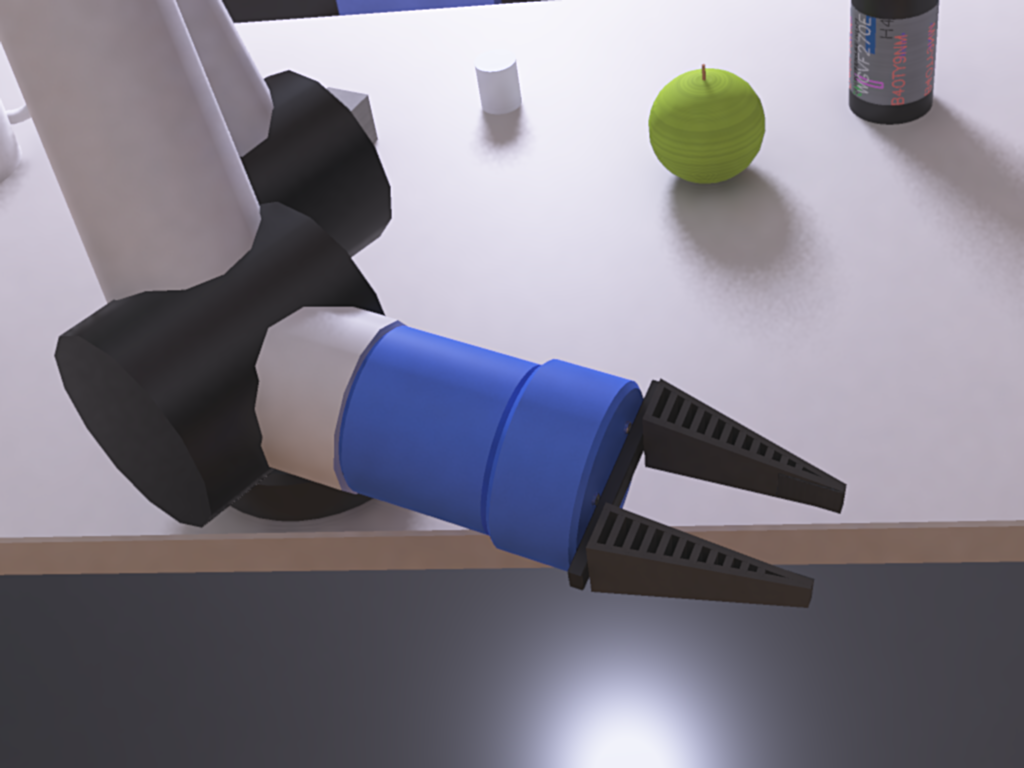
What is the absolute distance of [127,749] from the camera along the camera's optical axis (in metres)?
1.552

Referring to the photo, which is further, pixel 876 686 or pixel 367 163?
pixel 876 686

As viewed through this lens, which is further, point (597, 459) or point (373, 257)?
point (373, 257)

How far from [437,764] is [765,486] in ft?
3.206

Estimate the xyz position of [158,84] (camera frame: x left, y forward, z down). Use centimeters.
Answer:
(14.2, 61.1, -12.0)

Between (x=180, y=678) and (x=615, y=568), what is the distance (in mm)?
1144

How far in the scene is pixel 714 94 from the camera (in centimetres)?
92.5

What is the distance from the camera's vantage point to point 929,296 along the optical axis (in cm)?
86.2

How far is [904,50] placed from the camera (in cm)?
95.4

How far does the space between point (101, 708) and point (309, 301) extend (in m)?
1.107

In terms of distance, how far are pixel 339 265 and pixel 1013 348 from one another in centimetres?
39.6

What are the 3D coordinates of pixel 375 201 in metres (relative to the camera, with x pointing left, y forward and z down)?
(0.065, 0.730, -0.087)

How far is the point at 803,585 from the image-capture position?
0.548 m

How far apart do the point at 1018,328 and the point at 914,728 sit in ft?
2.366

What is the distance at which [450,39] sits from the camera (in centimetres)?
114.8

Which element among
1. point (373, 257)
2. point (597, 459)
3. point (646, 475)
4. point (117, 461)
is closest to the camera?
point (597, 459)

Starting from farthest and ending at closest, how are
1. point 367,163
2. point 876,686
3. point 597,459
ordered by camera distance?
point 876,686 → point 367,163 → point 597,459

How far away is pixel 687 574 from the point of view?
1.824 feet

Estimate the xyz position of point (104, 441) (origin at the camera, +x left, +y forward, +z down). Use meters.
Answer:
(0.173, 0.647, 0.024)

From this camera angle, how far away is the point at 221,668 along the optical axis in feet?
5.294

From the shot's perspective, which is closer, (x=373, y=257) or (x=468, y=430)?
(x=468, y=430)

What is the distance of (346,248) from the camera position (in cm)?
73.3

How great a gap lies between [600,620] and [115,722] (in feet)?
1.685
